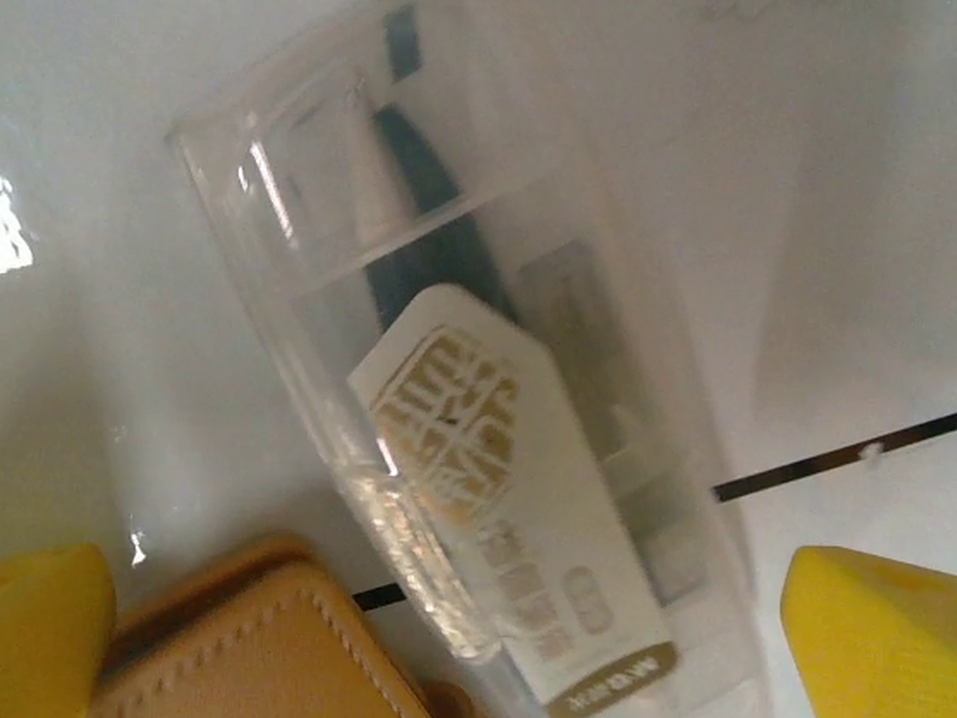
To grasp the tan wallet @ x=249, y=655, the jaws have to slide left.
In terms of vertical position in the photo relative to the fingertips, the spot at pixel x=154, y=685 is further down.
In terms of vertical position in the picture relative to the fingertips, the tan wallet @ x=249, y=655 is further down.
